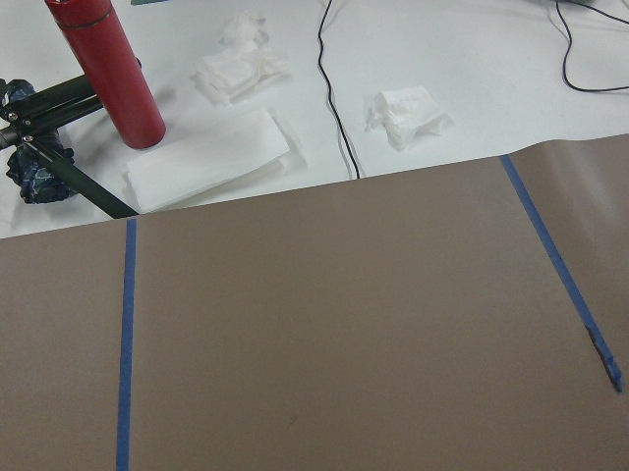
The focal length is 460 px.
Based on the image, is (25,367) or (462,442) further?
(25,367)

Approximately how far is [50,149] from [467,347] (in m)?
0.543

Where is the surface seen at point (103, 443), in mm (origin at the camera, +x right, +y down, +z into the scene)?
(-169, 165, 365)

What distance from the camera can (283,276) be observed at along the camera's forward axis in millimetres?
433

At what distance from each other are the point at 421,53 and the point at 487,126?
0.179 meters

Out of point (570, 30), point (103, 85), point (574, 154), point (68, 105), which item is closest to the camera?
point (574, 154)

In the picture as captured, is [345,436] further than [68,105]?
No

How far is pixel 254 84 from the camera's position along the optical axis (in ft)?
2.330

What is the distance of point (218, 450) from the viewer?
359 mm

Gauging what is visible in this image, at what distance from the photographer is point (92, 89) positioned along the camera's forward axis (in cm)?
62.4

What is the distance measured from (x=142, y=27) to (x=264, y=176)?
40.9 cm

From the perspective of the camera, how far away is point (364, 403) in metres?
0.372

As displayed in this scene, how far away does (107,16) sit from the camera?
498 millimetres

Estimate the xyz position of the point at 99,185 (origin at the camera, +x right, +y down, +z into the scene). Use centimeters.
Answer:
(-27.0, -6.6, 57.4)

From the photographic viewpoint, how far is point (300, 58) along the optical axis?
74.6 centimetres

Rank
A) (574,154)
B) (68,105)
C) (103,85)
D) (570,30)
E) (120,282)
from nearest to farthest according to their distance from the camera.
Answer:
(120,282)
(574,154)
(103,85)
(68,105)
(570,30)

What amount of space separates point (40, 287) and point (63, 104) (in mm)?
293

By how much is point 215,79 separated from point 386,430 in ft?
1.863

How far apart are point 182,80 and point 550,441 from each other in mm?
680

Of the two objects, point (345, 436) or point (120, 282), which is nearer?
point (345, 436)

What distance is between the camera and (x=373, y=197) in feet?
1.554

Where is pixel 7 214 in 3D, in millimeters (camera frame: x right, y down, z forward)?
(-409, -32, 606)

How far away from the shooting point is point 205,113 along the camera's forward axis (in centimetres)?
68.9
